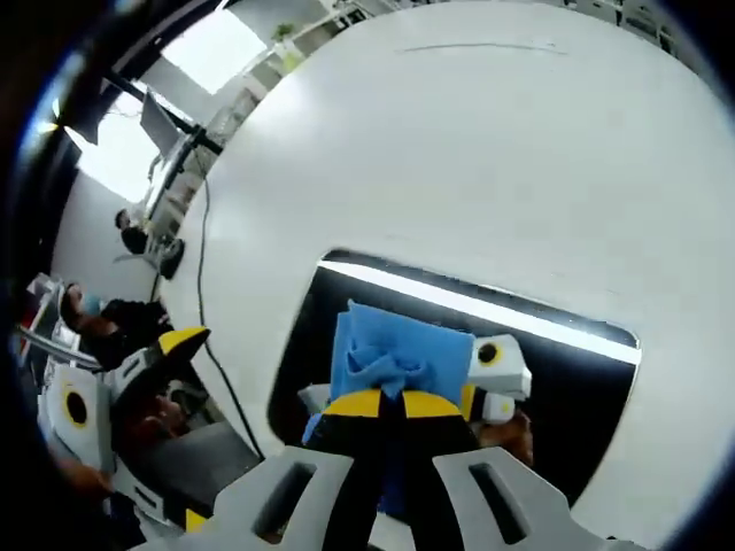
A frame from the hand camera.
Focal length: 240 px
Operator: Quick one: depth of pixel (185, 274) in metres? A rough figure will do.
Robot: 0.34
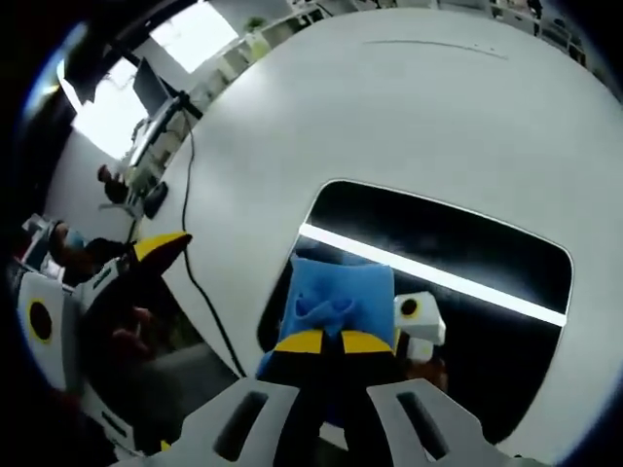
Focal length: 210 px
Operator: Quick one: depth of pixel (439, 354) in metres? A rough figure will do.
Robot: 0.10
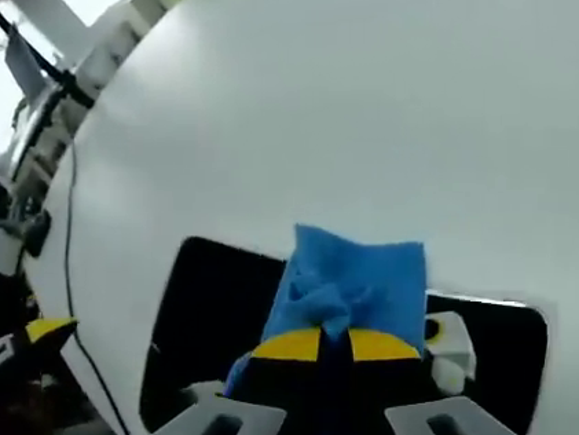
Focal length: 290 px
Operator: Quick one: depth of pixel (129, 262) in metres? A rough figure will do.
Robot: 0.24
